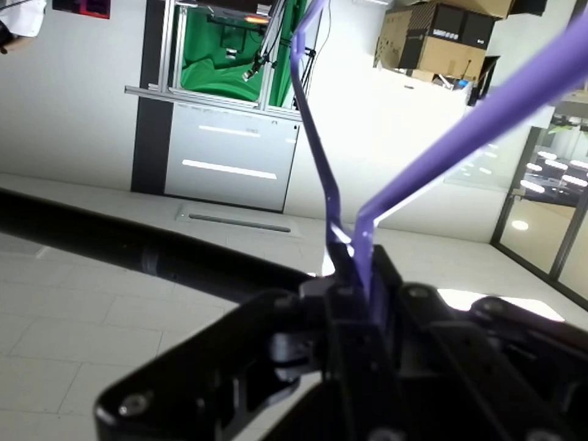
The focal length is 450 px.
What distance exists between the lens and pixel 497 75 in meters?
4.092

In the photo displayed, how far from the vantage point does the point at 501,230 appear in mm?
4784

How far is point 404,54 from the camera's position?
3.663 m

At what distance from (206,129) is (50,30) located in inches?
59.39

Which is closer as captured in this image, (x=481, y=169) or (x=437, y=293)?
(x=437, y=293)

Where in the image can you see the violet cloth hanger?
(494, 122)

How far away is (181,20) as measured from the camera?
2.694 m

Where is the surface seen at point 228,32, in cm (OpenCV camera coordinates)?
(-55.3, -157.3, 375.3)

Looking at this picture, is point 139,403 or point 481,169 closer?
point 139,403

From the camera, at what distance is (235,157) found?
4.308 m

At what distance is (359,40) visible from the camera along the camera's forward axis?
12.732ft

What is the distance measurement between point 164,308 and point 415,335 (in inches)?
99.24

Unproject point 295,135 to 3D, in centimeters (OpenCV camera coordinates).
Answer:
(1.2, -80.9, 425.9)

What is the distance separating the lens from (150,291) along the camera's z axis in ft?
8.587

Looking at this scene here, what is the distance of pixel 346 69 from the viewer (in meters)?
3.963

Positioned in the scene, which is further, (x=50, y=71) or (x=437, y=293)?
(x=50, y=71)

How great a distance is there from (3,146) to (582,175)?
521.3 cm

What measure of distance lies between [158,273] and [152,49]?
4097mm
